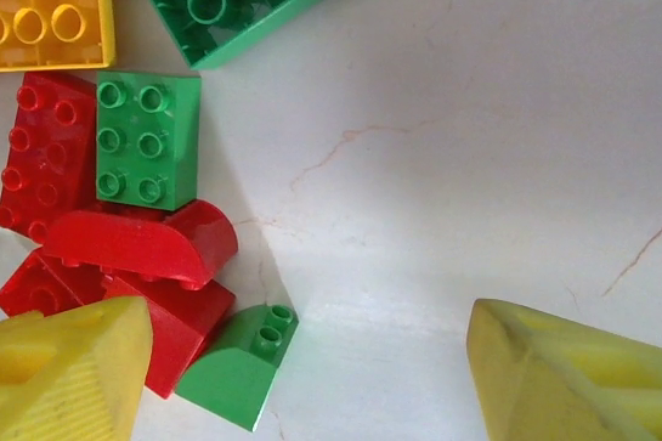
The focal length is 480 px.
If the camera pans right, will the red hollow lego at (186, 247) drift toward the middle of the frame?
no

Rotating the image by a half turn, which half holds the small green brick at (228, 382), right or left?
right

